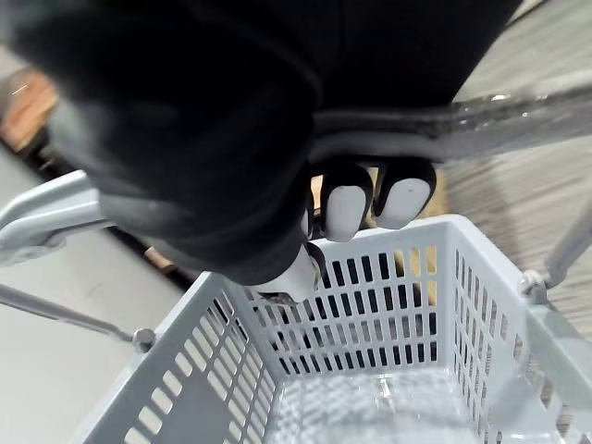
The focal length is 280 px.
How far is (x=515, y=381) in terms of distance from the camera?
0.178 meters

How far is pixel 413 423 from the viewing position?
309 millimetres

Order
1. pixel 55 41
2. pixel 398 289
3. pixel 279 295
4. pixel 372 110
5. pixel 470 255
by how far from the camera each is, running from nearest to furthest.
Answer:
pixel 55 41
pixel 372 110
pixel 279 295
pixel 470 255
pixel 398 289

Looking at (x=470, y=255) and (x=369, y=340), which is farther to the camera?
(x=369, y=340)

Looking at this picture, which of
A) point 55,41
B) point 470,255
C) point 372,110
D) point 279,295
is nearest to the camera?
point 55,41

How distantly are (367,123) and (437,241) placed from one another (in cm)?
23.5

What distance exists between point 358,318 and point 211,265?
303 mm

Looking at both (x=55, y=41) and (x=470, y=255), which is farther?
(x=470, y=255)

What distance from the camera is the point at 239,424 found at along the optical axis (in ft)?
0.991

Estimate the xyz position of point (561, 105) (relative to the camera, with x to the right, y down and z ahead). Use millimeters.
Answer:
(73, -34, 73)

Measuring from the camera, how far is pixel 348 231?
11.9 cm

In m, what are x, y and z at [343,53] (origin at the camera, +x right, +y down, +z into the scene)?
(0.013, -0.041, 0.064)

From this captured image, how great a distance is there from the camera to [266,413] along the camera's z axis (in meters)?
0.344

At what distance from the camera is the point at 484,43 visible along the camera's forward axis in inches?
2.53

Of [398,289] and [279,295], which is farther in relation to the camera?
[398,289]

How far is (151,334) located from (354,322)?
22.7cm

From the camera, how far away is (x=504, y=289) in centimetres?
17.8

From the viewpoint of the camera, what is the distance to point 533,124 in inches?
3.03

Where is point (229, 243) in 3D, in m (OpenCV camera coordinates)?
(-0.015, 0.003, 0.071)

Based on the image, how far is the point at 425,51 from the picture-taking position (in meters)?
0.065

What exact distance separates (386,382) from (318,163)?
332 mm

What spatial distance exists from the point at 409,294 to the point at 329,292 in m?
0.090

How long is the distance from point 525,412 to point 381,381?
17.7 cm
